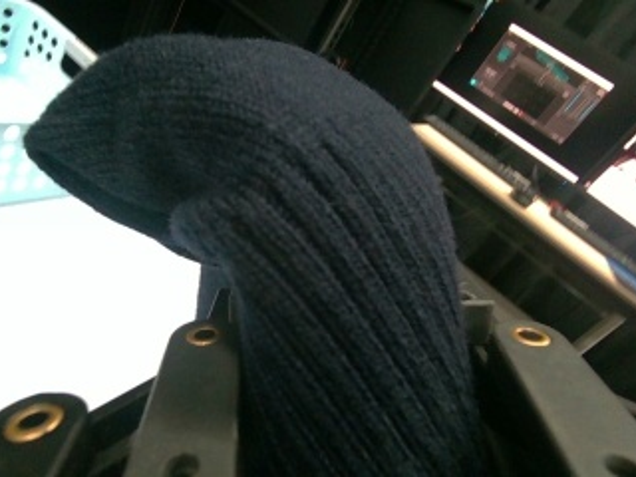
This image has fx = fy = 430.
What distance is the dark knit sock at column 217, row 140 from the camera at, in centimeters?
6.4cm
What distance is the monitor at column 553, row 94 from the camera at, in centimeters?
136.2cm
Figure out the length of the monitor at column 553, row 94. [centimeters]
56.4cm
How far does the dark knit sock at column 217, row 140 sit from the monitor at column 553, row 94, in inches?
62.6in
